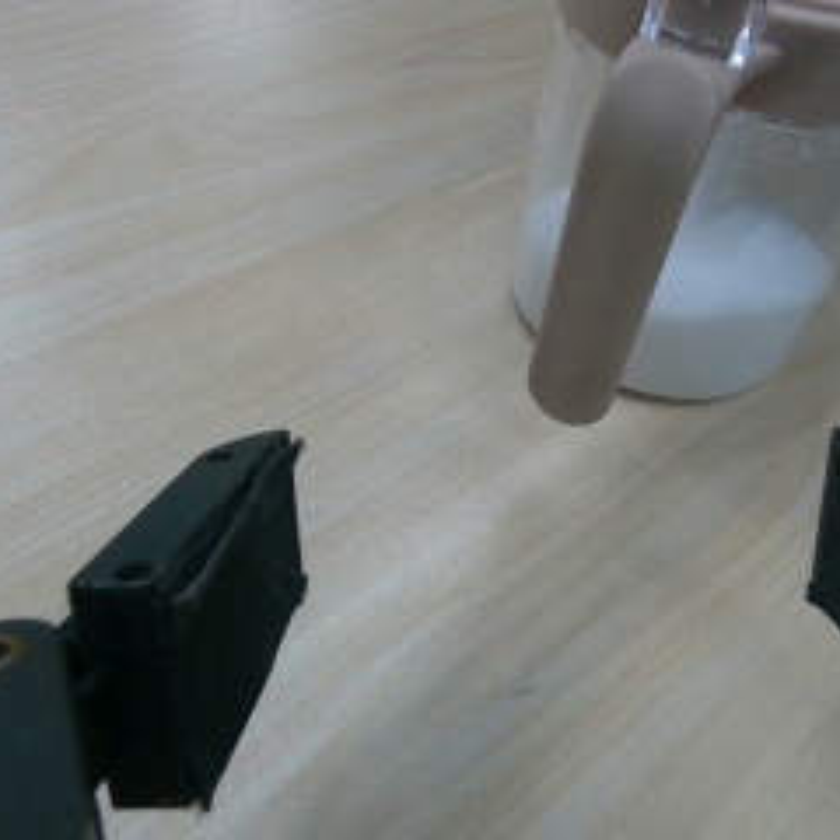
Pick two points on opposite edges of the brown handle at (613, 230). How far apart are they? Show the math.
Real span ~ 6.8 cm
Edge pixels: (534, 396), (697, 56)
Apparent span = sqrt((697 - 534)**2 + (396 - 56)**2) = 377 px
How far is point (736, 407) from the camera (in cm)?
19.3
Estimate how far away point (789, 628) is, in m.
0.155
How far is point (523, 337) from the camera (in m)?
0.201
